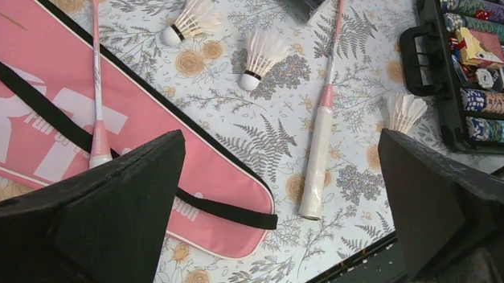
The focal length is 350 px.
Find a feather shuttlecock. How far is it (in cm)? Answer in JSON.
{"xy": [407, 108], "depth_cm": 55.2}
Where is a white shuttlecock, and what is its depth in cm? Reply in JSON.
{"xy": [198, 21], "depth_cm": 48.0}
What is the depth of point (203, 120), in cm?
47.7
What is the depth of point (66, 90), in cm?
41.1
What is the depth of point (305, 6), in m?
0.552
